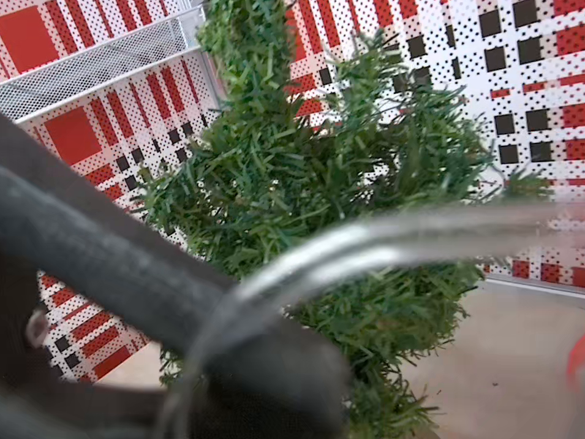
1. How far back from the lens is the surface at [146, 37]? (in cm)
65.8
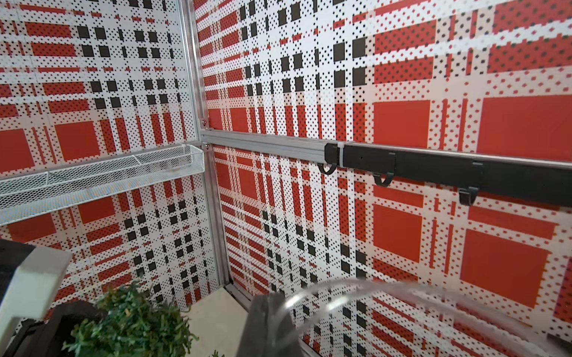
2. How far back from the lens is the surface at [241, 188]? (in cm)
66.0
